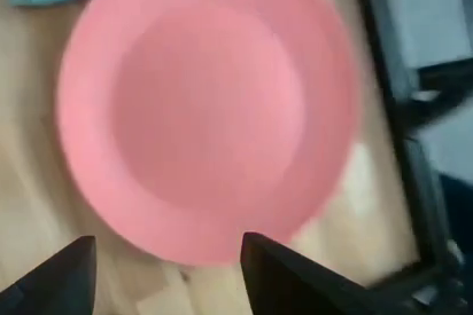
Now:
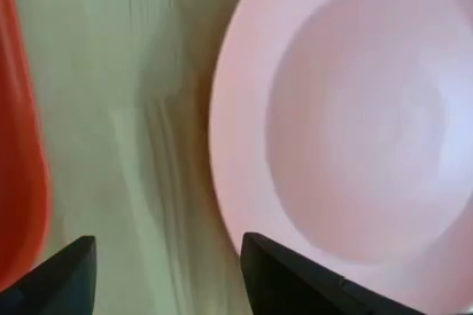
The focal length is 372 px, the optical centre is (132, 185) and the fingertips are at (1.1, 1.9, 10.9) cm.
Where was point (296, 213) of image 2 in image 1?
[156, 188]
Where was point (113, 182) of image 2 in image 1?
[9, 181]
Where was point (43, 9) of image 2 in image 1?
out of view
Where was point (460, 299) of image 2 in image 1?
[298, 221]
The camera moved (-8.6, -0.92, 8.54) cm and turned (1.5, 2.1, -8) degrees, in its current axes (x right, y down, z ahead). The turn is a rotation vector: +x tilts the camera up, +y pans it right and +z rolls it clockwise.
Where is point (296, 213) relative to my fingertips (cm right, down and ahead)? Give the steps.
In image 1: (156, 188)
Lens distortion: small
Corrected for the turn = (156, 188) rotated by (-1.5, -2.1, 8) degrees = (141, 200)
Parallax in x = 141 - 296 = -155 px
Pixels from centre = 141 - 132 = 9 px
Depth = (focal length × move right - pixels from centre × move ahead) / parallax = (372 × (-8.6) - 9 × 8.54) / (-155) = (-3199.2 - 76.86) / (-155) = -3276.06 / (-155) = 21.1 cm
Right of the camera = (x - centre x) × depth / focal length = (296 - 132) × 21.1 / 372 = 9.3 cm
Down from the camera = (y - centre y) × depth / focal length = (213 - 185) × 21.1 / 372 = 1.6 cm
From the fingertips = (right, down, depth) - fingertips = (9.3, 1.6, 21.1) - (1.1, 1.9, 10.9) = (8.2, -0.3, 10.2) cm
If I closed now, would that point be between the fingertips? no
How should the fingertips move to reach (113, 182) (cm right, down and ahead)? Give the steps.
In image 1: (9, 181)
Lens distortion: small
Corrected for the turn = (9, 181) rotated by (-1.5, -2.1, 8) degrees = (-5, 172)
Parallax in x = -5 - 113 = -118 px
Pixels from centre = -5 - 132 = -137 px
Depth = (focal length × move right - pixels from centre × move ahead) / parallax = (372 × (-8.6) - (-137) × 8.54) / (-118) = (-3199.2 - (-1169.98)) / (-118) = -2029.22 / (-118) = 17.2 cm
Right of the camera = (x - centre x) × depth / focal length = (113 - 132) × 17.2 / 372 = -0.9 cm
Down from the camera = (y - centre y) × depth / focal length = (182 - 185) × 17.2 / 372 = -0.1 cm
From the fingertips = (right, down, depth) - fingertips = (-0.9, -0.1, 17.2) - (1.1, 1.9, 10.9) = (-2.0, -2.0, 6.3) cm
If I closed now, would that point be between the fingertips? no
